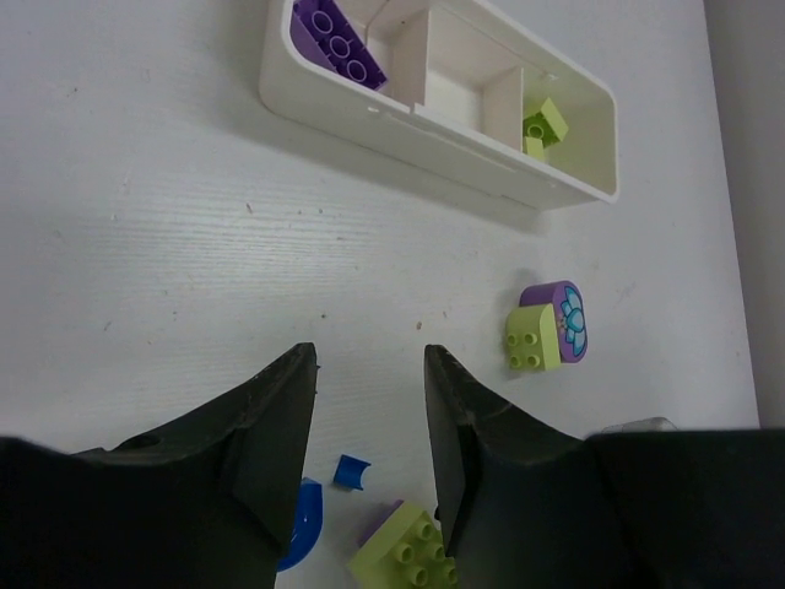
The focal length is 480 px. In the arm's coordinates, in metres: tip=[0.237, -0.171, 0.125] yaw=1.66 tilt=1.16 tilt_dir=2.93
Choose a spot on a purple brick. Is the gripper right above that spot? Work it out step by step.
Purple brick: pixel (562, 293)
Where the gripper would land: (249, 367)
Offset right in the image ≈ 0.225 m
Offset up in the image ≈ 0.057 m
Image right, in the arm's axes = (cos(yaw), sin(yaw)) = (cos(1.66), sin(1.66)) = (-0.089, 0.996)
Image up, in the arm's axes = (-sin(yaw), cos(yaw)) = (-0.996, -0.089)
Move = offset right · image right + offset up · image up = 0.225 · (-0.089, 0.996) + 0.057 · (-0.996, -0.089) = (-0.077, 0.219) m
Target = tip + move = (0.237, -0.171) + (-0.077, 0.219) = (0.160, 0.048) m
Distance to move = √((-0.077)² + 0.219²) = 0.232 m
Lined up (within 0.02 m)? 0.232 ≥ 0.02, so no
